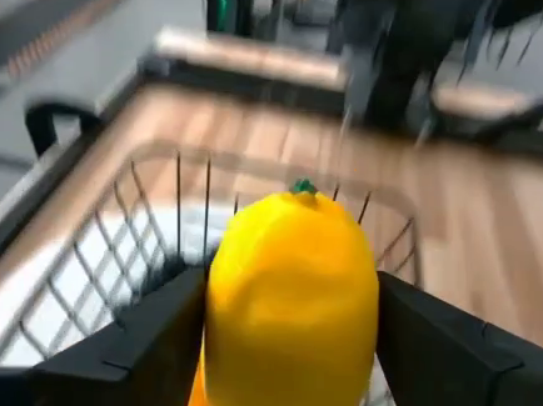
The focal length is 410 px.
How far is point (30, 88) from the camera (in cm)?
211.1
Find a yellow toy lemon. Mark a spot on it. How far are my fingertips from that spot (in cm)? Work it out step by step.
Where the fingertips would meet: at (294, 290), depth ≈ 11.0 cm
Yellow toy lemon: at (292, 324), depth ≈ 8.2 cm
Ahead = object depth − fingertip depth = 8.2 − 11.0 = -2.8 cm
Right of the fingertips ≈ -0.3 cm
Down from the fingertips ≈ 0.2 cm
Straight-line distance = √(ahead² + right² + down²) = √((-2.8)² + (-0.3)² + 0.2²) = 2.8 cm
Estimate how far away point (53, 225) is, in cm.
41.6
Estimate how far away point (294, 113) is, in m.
0.594
